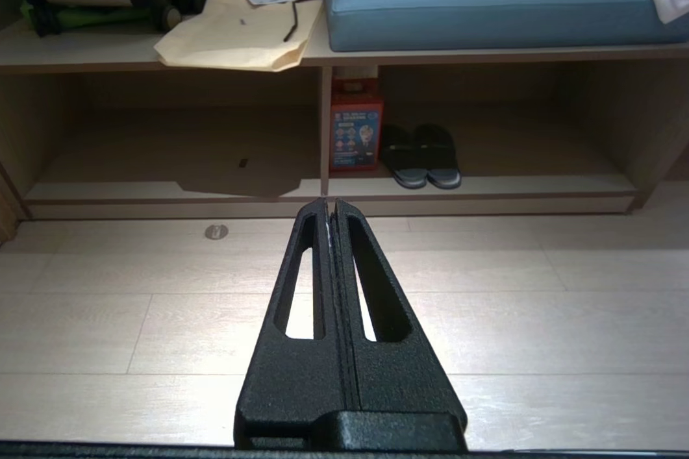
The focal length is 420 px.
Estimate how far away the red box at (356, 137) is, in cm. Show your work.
Physical size ≈ 23.1 cm
Endpoints: (356, 79), (356, 169)
Size in the image = 169 − 79 = 90 px
Depth = focal length × physical size ÷ size in the image = 420 × 23.1 ÷ 90 = 107.8 cm
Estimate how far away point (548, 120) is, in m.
1.294
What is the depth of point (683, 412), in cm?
72.6
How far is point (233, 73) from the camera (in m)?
1.343
